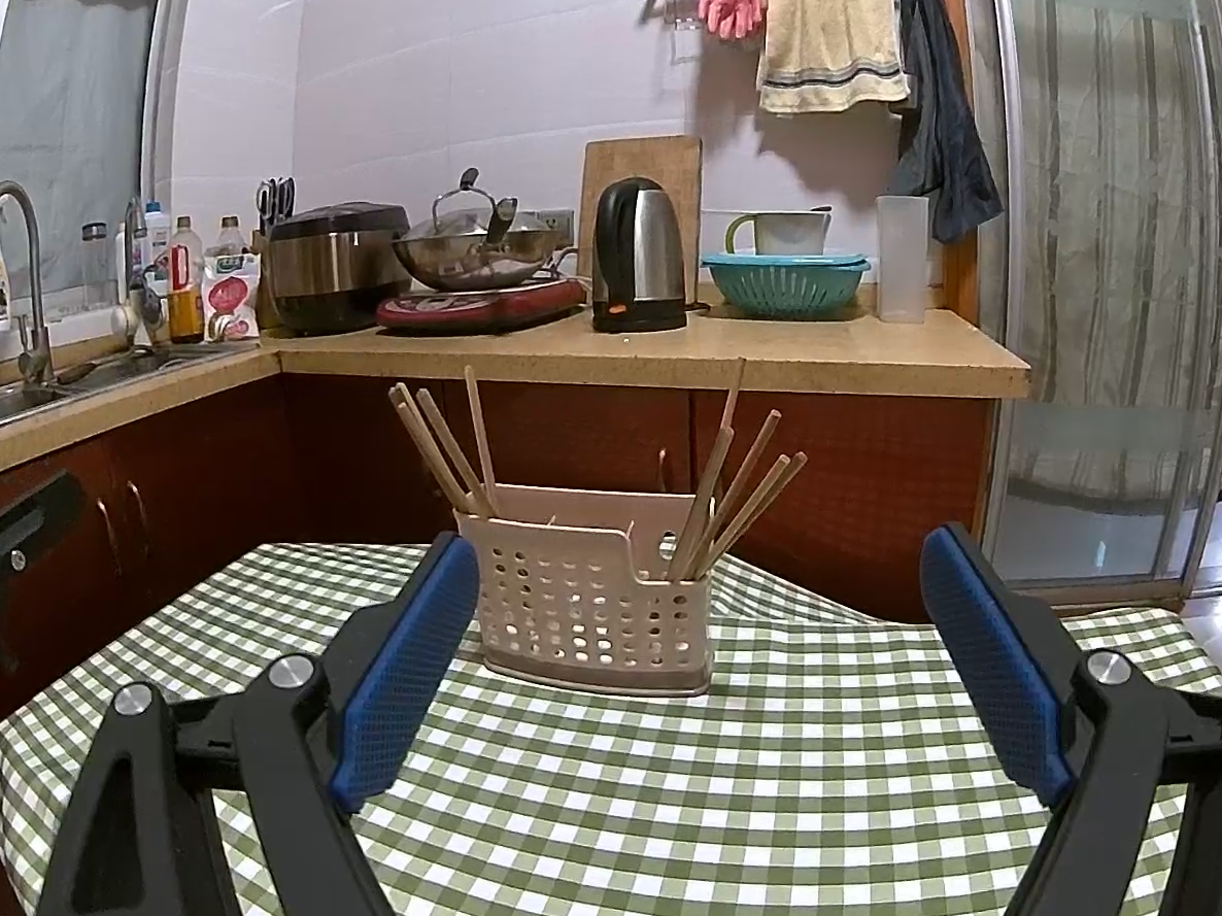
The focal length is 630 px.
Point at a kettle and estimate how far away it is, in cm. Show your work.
Pixel: (638, 232)
Endpoints: (593, 254), (682, 254)
Size in the image = 682 − 593 = 89 px
Physical size ≈ 13.6 cm
Distance = focal length × physical size / size in the image = 630 × 13.6 / 89 = 96.3 cm
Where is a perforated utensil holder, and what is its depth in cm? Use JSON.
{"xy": [580, 604], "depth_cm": 41.9}
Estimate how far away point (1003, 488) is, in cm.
148.0
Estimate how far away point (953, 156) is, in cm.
105.4
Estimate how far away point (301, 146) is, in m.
1.460
